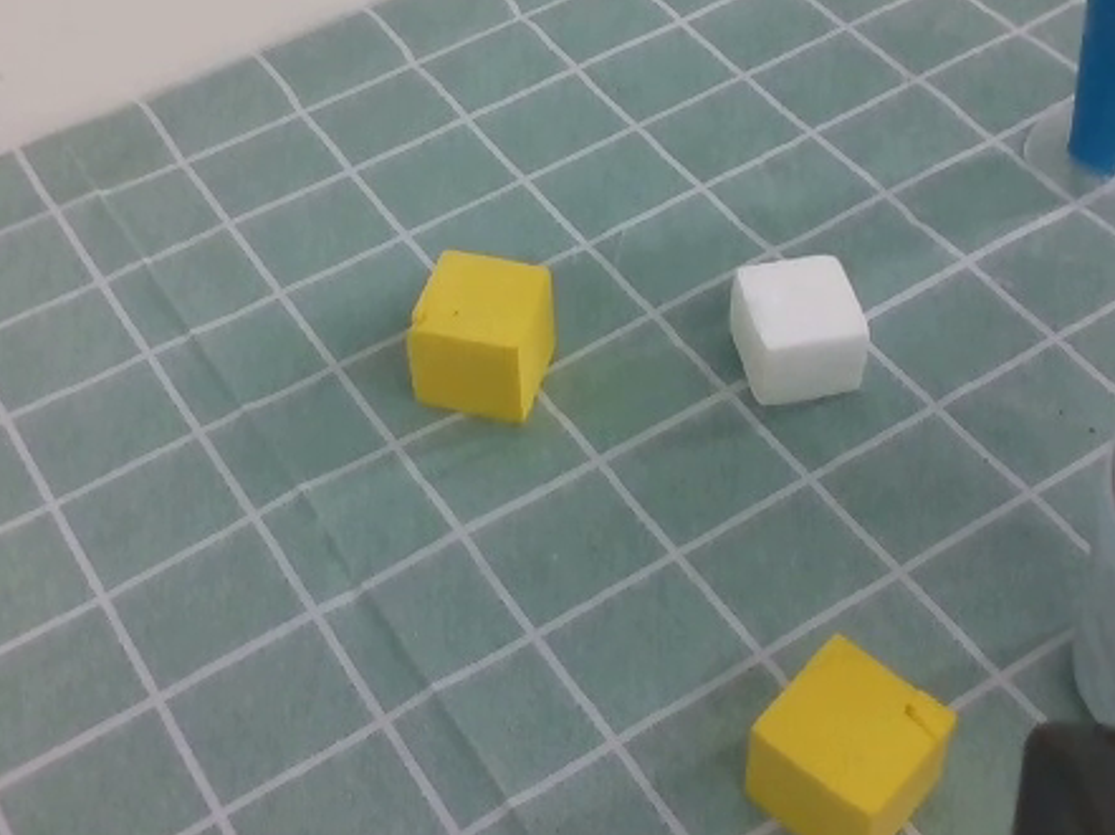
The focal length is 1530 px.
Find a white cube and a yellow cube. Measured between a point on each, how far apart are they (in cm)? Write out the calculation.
White cube: at (800, 327), depth ≈ 46.0 cm
Yellow cube: at (850, 745), depth ≈ 36.3 cm
Offset across the image ≈ 10.6 cm
Depth offset = 46.0 - 36.3 = 9.7 cm
Distance = √(offset across the image² + depth offset²) = √(10.6² + 9.7²) = 14.4 cm
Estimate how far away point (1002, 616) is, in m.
0.428
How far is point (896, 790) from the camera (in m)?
0.356
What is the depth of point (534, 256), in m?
0.535
